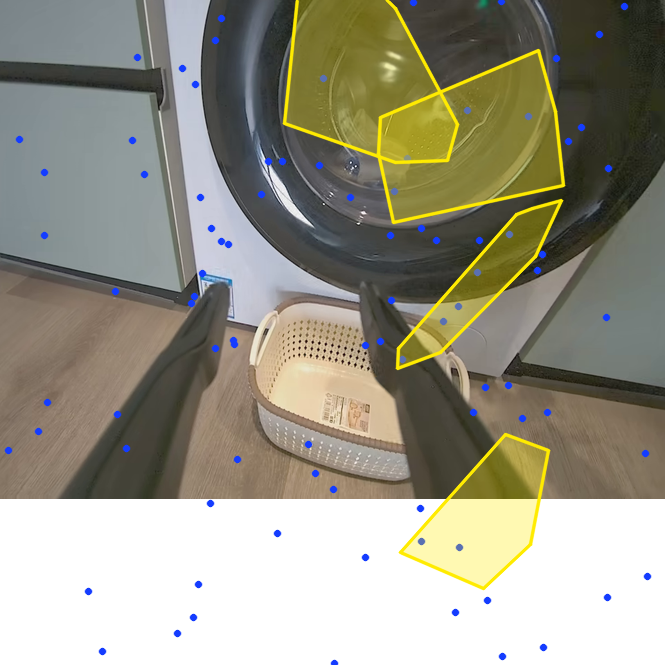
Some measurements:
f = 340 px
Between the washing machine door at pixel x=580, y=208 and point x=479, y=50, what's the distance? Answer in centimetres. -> approximately 21.4cm
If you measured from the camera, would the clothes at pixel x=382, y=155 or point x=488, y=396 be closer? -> the clothes at pixel x=382, y=155
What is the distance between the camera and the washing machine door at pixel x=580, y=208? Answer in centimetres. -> approximately 41.0cm
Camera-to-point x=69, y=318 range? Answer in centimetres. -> approximately 71.5cm
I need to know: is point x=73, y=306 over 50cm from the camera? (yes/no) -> yes
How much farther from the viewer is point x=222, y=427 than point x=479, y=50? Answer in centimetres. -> approximately 17.8cm
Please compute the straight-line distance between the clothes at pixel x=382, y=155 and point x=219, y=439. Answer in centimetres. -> approximately 51.1cm
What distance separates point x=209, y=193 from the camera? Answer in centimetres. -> approximately 52.3cm
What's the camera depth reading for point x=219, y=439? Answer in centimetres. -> approximately 53.9cm
